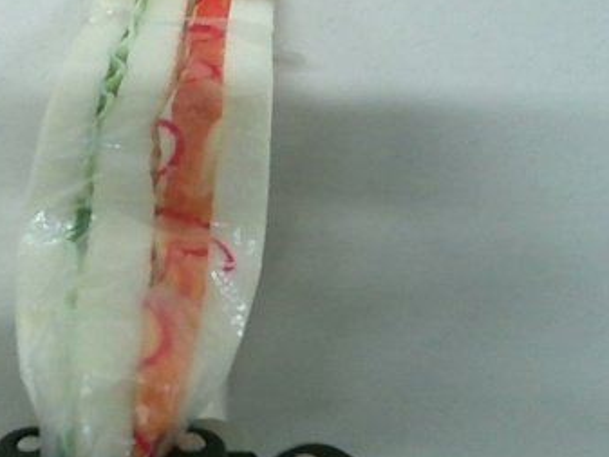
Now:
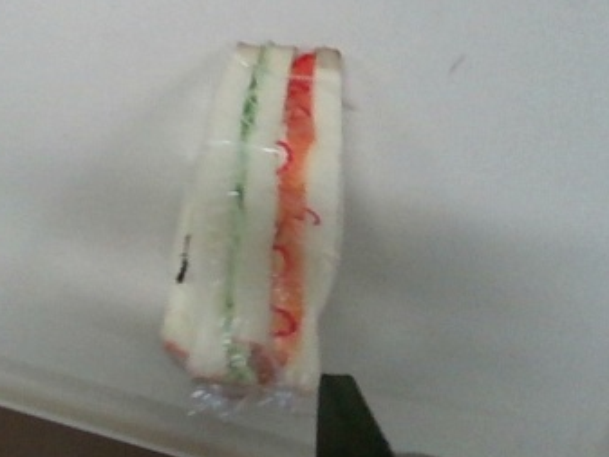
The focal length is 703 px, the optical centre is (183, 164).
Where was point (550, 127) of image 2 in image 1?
out of view
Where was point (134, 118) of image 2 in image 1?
[18, 54]
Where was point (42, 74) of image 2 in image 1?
out of view
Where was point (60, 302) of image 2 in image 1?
out of view
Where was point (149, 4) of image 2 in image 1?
out of view
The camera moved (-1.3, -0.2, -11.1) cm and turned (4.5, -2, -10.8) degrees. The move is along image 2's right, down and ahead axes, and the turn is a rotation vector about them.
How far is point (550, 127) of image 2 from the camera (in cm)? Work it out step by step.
Same point in image 1: out of view, so can't triangulate
Depth by eye ≈ 30.1 cm
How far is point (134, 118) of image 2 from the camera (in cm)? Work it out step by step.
Same point in image 1: (18, 54)
Lens distortion: small
With the camera's turn undone = (18, 54) rotated by (-4.5, 2, 10.8) degrees = (63, 84)
Shift in x = 63 - 134 = -71 px
Pixels from centre = 63 - 183 = -120 px
Depth = (focal length * move right - pixels from centre * move ahead) / shift = (703 * (-1.3) - (-120) * (-11.1)) / (-71) = (-913.9 - 1332) / (-71) = -2245.9 / (-71) = 31.6 cm
